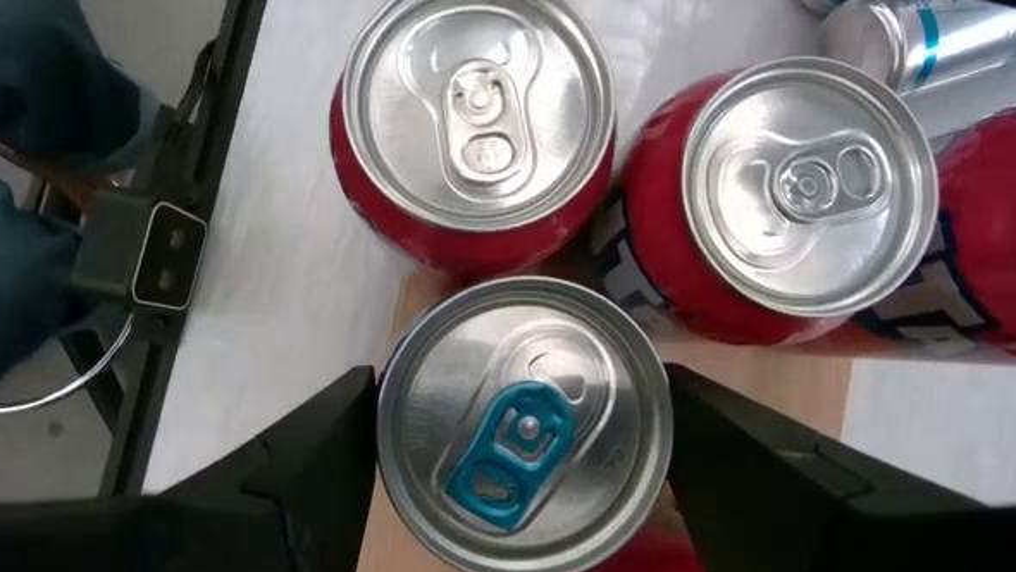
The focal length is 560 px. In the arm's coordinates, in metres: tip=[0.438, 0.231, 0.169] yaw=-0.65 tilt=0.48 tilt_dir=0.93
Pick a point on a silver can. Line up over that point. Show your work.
Silver can: at (922, 43)
Spot straight below the gripper: (517, 404)
Gap right in the picture ≈ 0.192 m
Gap up in the picture ≈ 0.154 m
Picture right, in the arm's axes = (cos(yaw), sin(yaw)) = (cos(-0.65), sin(-0.65)) = (0.796, -0.605)
Picture up, in the arm's axes = (-sin(yaw), cos(yaw)) = (0.605, 0.796)
Move = gap right · picture right + gap up · picture up = 0.192 · (0.796, -0.605) + 0.154 · (0.605, 0.796) = (0.246, 0.006) m
Goal = tip + move = (0.438, 0.231) + (0.246, 0.006) = (0.684, 0.237) m
Length of the move = √(0.246² + 0.006²) = 0.246 m
Lined up before the move (within 0.02 m)? 0.246 ≥ 0.02, so no
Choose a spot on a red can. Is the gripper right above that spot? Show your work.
Red can: at (762, 231)
Spot straight below the gripper: (517, 404)
Gap right in the picture ≈ 0.050 m
Gap up in the picture ≈ 0.035 m
Picture right, in the arm's axes = (cos(yaw), sin(yaw)) = (cos(-0.65), sin(-0.65)) = (0.796, -0.605)
Picture up, in the arm's axes = (-sin(yaw), cos(yaw)) = (0.605, 0.796)
Move = gap right · picture right + gap up · picture up = 0.050 · (0.796, -0.605) + 0.035 · (0.605, 0.796) = (0.061, -0.002) m
Goal = tip + move = (0.438, 0.231) + (0.061, -0.002) = (0.499, 0.229) m
Length of the move = √(0.061² + (-0.002)²) = 0.061 m
Lined up (within 0.02 m)? 0.061 ≥ 0.02, so no
